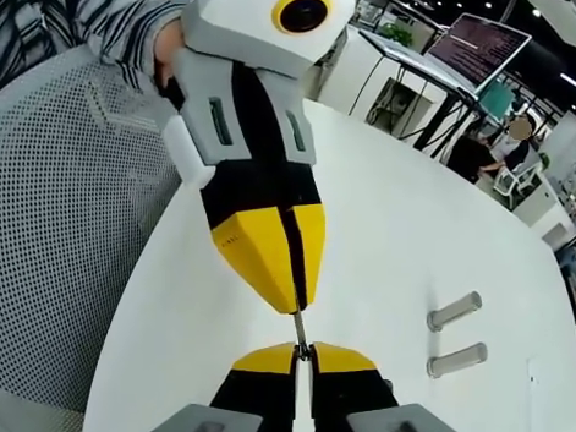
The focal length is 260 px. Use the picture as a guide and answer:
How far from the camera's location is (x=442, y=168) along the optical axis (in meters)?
0.504

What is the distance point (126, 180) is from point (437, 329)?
13.87 inches

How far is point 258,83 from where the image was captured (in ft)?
0.423

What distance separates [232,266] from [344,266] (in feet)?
0.549

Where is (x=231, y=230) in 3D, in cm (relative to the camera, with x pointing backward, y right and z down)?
(-9.8, -2.2, 0.6)

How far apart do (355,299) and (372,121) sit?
2403 mm

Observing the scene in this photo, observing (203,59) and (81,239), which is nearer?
(203,59)

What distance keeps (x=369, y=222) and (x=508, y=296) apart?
31.9 centimetres

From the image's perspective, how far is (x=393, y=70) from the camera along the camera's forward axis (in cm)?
155.9

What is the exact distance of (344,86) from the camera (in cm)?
180.3

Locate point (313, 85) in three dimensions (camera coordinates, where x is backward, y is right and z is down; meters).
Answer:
(-2.517, 0.271, -1.402)

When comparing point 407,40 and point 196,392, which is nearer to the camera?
point 196,392

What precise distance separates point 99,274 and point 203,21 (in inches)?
8.15

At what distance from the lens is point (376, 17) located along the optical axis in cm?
291.1

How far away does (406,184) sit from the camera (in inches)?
15.47

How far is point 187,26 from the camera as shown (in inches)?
3.49

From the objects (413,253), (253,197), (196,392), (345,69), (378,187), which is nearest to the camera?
(253,197)

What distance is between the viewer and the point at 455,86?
1.399 ft

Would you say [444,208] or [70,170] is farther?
[444,208]

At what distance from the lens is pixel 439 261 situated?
0.305 meters

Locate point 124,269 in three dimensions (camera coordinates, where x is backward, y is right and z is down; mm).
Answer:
(-207, -156, 49)

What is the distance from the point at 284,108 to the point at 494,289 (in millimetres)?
427

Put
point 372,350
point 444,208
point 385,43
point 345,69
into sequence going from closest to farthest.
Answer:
point 372,350, point 444,208, point 385,43, point 345,69
